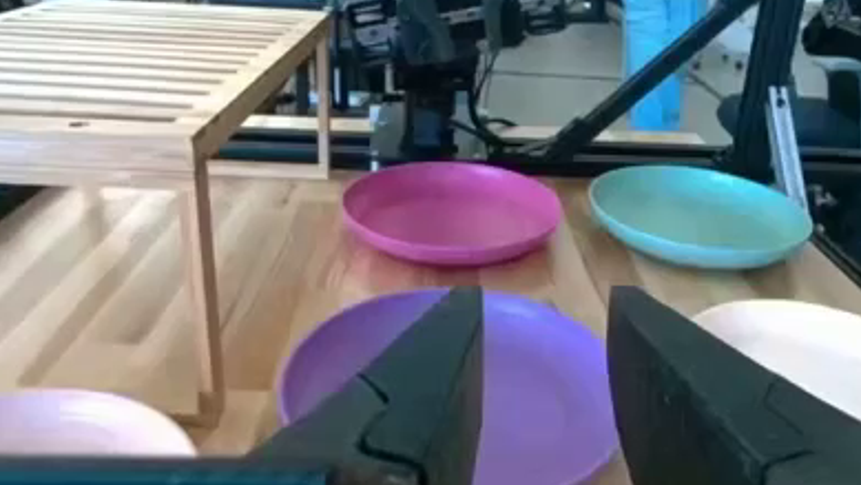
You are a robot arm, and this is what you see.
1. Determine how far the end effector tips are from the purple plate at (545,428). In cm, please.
I estimate 32.3 centimetres.
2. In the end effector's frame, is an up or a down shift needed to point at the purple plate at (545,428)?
The gripper should go down.
